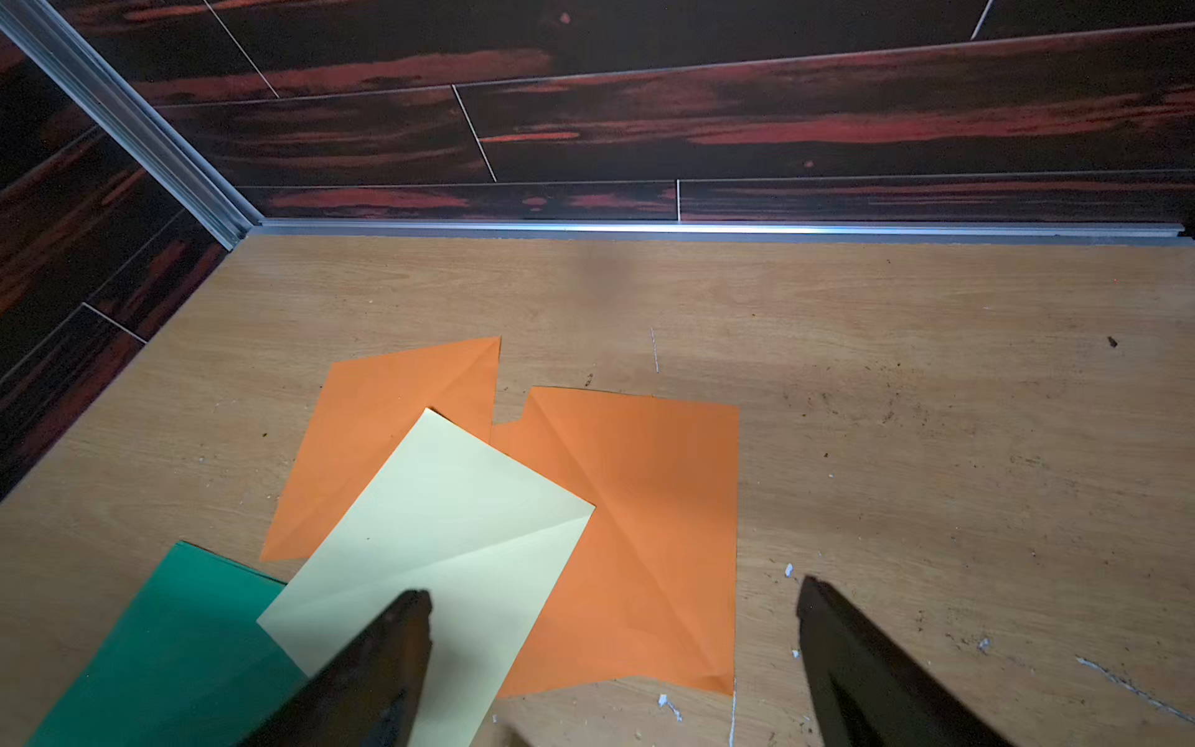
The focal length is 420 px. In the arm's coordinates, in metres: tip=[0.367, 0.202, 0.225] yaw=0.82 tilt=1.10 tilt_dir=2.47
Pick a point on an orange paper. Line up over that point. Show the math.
Orange paper: at (637, 613)
Where the gripper would land: (657, 668)
Offset right in the picture ≈ -0.012 m
Offset up in the picture ≈ 0.029 m
Picture right, in the arm's axes = (cos(yaw), sin(yaw)) = (cos(0.82), sin(0.82)) = (0.682, 0.731)
Picture up, in the arm's axes = (-sin(yaw), cos(yaw)) = (-0.731, 0.682)
Move = offset right × picture right + offset up × picture up = -0.012 × (0.682, 0.731) + 0.029 × (-0.731, 0.682) = (-0.029, 0.011) m
Target = tip + move = (0.367, 0.202) + (-0.029, 0.011) = (0.338, 0.213) m
Length of the move = √((-0.029)² + 0.011²) = 0.031 m
Lined up before moving (within 0.02 m)? 0.031 ≥ 0.02, so no
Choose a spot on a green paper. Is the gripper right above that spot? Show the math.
Green paper: at (188, 675)
Where the gripper would land: (657, 668)
Offset right in the picture ≈ -0.343 m
Offset up in the picture ≈ -0.005 m
Picture right, in the arm's axes = (cos(yaw), sin(yaw)) = (cos(0.82), sin(0.82)) = (0.682, 0.731)
Picture up, in the arm's axes = (-sin(yaw), cos(yaw)) = (-0.731, 0.682)
Move = offset right × picture right + offset up × picture up = -0.343 × (0.682, 0.731) + (-0.005) × (-0.731, 0.682) = (-0.230, -0.254) m
Target = tip + move = (0.367, 0.202) + (-0.230, -0.254) = (0.137, -0.052) m
Length of the move = √((-0.230)² + (-0.254)²) = 0.343 m
Lined up (within 0.02 m)? 0.343 ≥ 0.02, so no
